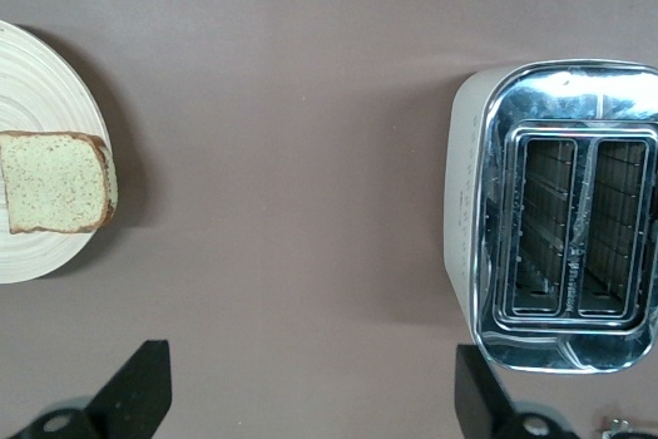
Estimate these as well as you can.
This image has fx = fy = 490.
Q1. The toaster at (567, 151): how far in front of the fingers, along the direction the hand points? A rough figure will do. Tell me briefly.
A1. Roughly 8in ahead of the tips.

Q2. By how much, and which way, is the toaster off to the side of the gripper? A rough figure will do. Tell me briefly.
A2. My estimate is 7in right.

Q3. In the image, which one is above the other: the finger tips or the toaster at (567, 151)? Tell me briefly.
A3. The toaster at (567, 151) appears above the finger tips in the image.

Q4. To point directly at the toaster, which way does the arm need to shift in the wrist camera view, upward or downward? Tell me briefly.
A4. It's up.

